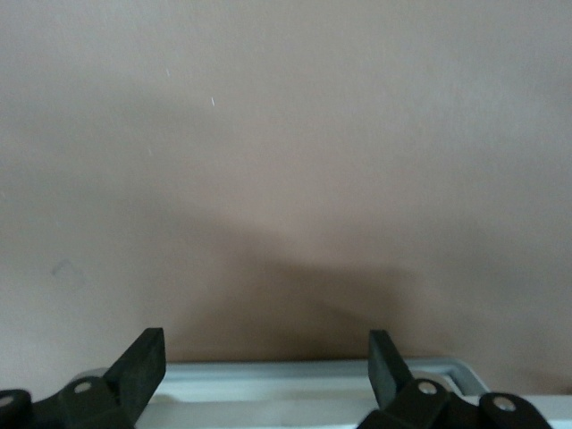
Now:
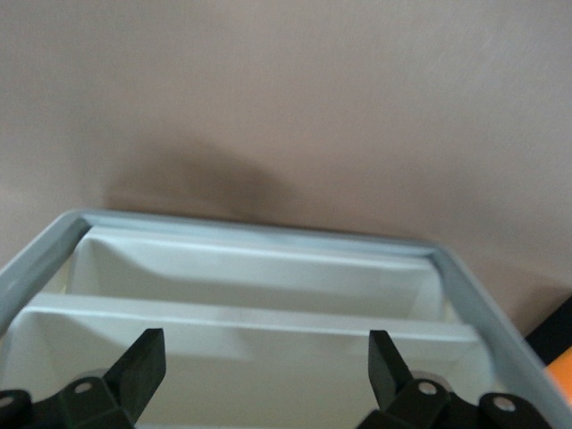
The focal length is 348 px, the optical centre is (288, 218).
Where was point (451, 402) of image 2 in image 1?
on the gripper
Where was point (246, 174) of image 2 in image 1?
[279, 318]
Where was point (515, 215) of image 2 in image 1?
[519, 323]
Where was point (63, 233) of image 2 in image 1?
hidden
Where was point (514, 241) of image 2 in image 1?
[526, 345]
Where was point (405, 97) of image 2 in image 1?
[400, 245]
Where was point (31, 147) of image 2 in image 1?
[107, 318]
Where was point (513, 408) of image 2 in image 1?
on the gripper
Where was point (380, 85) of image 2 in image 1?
[378, 239]
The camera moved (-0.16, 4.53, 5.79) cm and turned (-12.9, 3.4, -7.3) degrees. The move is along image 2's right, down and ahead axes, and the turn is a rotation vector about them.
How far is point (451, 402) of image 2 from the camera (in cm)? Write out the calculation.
In image 1: it moves with the camera, so can't triangulate
Depth ~ 10.0 cm
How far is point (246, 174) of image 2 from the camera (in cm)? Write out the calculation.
In image 1: (279, 318)
Lens distortion: small
Corrected for the turn = (279, 318) rotated by (12.9, -3.4, 7.3) degrees = (252, 234)
Parallax in y = 234 - 174 = 60 px
Pixels from centre = 234 - 218 = 16 px
Depth = (focal length * move down - pixels from centre * move ahead) / parallax = (348 * 4.53 - 16 * 5.79) / 60 = (1576.44 - 92.64) / 60 = 1483.8 / 60 = 24.7 cm
